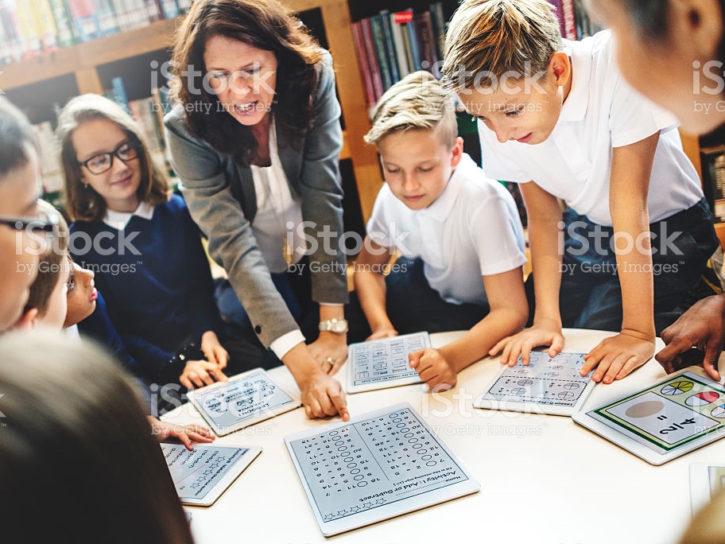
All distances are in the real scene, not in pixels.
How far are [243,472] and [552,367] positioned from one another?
1.93 ft

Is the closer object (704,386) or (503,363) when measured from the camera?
(704,386)

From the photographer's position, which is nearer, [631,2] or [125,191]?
[631,2]

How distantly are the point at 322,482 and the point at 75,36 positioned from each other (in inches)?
75.8

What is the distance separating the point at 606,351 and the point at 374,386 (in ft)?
1.44

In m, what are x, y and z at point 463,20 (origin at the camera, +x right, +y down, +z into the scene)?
(0.20, -0.51, 1.24)

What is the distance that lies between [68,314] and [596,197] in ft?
3.74

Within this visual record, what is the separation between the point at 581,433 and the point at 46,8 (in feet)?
7.29

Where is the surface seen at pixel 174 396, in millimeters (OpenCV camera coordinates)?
(-477, 315, 1546)

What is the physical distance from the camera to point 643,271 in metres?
1.26

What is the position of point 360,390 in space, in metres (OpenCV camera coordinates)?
(0.00, 0.24, 1.22)

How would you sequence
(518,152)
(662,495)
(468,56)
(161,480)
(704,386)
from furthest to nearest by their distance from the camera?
(518,152)
(468,56)
(704,386)
(662,495)
(161,480)

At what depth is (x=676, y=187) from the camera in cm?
137

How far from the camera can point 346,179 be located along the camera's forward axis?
6.95 ft

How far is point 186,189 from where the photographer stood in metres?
1.55

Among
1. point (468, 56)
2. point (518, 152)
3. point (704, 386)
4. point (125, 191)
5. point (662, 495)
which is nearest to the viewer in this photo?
point (662, 495)

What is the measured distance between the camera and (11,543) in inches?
16.8

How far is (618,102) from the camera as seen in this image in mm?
1211

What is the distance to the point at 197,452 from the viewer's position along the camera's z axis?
107cm

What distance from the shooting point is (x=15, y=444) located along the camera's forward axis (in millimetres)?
429

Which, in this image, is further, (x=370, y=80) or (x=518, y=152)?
(x=370, y=80)

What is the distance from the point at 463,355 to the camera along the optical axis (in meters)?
1.24

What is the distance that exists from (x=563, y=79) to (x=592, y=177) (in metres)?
0.23
